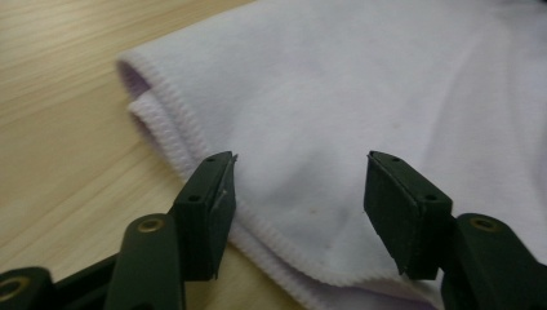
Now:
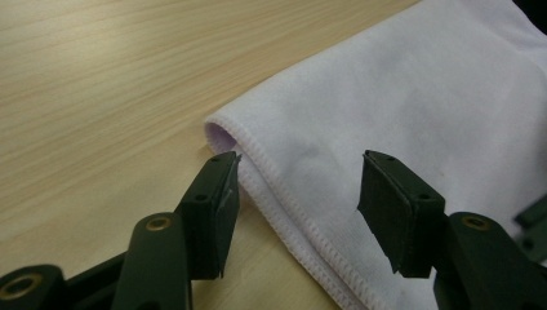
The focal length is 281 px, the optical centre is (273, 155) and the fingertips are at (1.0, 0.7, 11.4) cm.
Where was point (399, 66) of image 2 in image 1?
[356, 16]
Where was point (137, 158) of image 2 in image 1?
[52, 110]
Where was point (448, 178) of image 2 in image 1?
[402, 130]
